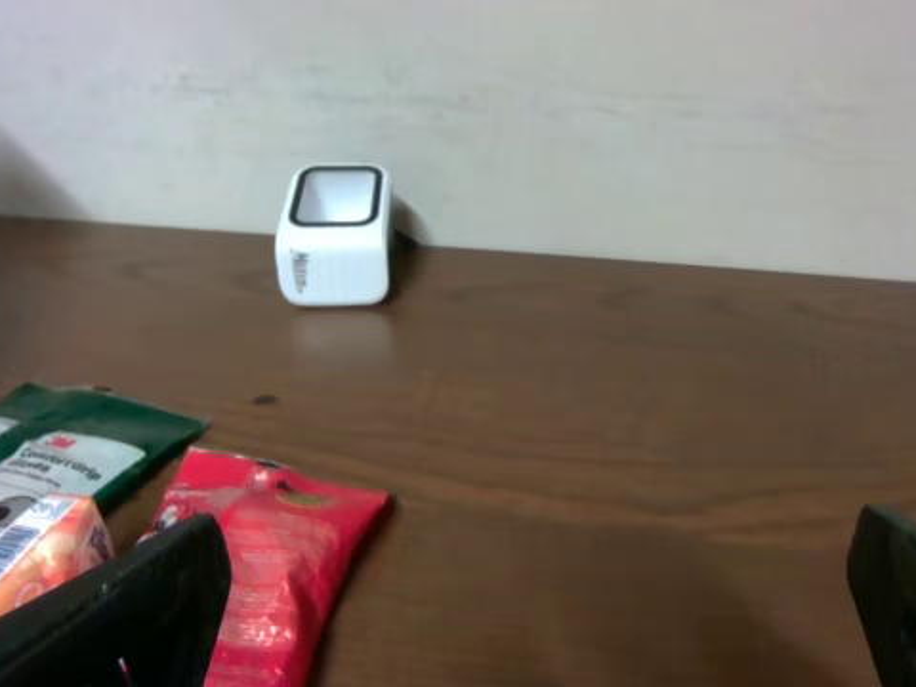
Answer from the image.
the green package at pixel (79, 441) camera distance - 33.7 centimetres
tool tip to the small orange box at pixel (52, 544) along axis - 11.0 centimetres
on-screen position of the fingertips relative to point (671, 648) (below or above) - above
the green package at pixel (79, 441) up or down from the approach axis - down
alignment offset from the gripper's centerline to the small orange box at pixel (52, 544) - 18.5 centimetres left, then 9.9 centimetres down
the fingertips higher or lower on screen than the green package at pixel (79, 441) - lower
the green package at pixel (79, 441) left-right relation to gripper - left
